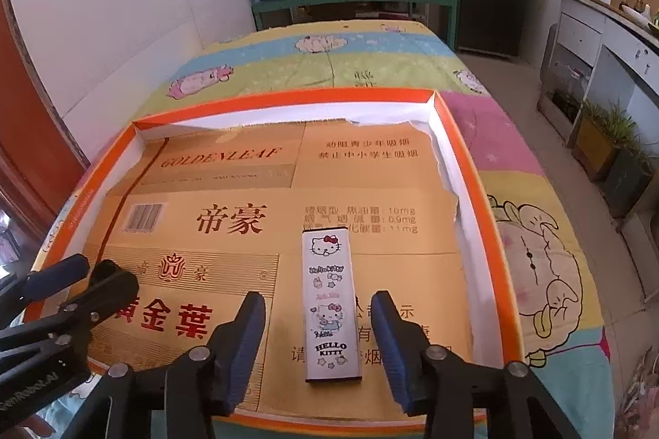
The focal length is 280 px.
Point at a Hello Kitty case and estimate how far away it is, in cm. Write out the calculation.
Location: (332, 341)
Opposite edges: (303, 305), (355, 303)
Span in the image = sqrt((355 - 303)^2 + (305 - 303)^2) = 52 px
Physical span: about 2.4 cm
Distance = focal length * physical span / span in the image = 280 * 2.4 / 52 = 12.9 cm
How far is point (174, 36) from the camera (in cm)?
43.5
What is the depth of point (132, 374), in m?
0.06
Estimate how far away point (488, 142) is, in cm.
20.7
